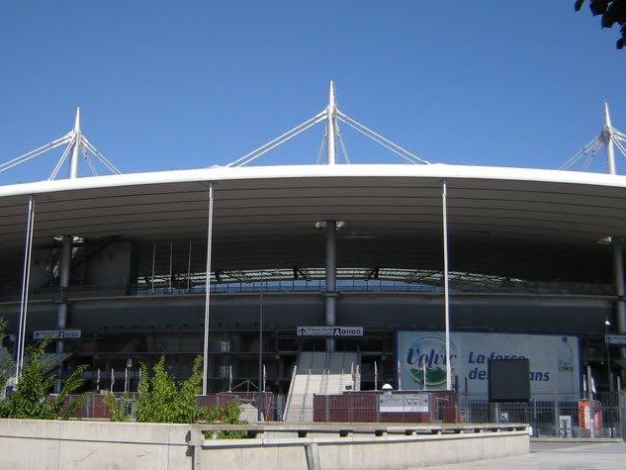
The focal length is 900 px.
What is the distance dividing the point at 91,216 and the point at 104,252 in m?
6.60

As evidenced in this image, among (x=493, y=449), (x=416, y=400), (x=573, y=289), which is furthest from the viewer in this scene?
(x=573, y=289)

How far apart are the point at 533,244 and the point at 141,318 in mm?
26065

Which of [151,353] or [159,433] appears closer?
[159,433]

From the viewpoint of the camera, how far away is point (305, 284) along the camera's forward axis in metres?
58.0

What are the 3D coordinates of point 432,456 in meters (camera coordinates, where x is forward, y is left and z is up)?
(20.05, -2.62, -4.87)

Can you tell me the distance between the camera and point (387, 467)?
17.6 metres

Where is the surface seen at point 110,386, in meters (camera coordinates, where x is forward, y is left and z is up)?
(60.90, 13.78, -10.29)

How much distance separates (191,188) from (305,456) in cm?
3303

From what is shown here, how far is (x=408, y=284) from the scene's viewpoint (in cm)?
5928

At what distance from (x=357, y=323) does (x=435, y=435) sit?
36.6 meters

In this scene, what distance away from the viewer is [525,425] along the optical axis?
28.5 m

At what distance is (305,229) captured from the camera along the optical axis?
56394mm

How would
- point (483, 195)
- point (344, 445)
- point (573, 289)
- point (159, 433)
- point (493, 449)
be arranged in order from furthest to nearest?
point (573, 289)
point (483, 195)
point (493, 449)
point (344, 445)
point (159, 433)

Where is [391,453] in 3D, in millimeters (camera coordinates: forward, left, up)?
(17822, -1525, -4280)

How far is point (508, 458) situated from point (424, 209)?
27.7 meters

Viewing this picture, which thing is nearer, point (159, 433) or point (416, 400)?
point (159, 433)

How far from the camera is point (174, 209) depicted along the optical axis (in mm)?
51221

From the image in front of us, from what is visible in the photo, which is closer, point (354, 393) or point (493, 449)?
point (493, 449)

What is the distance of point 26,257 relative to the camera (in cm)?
4952

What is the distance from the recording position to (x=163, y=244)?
61055 millimetres

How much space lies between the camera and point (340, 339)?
199 feet

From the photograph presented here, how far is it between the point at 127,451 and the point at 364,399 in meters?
21.2
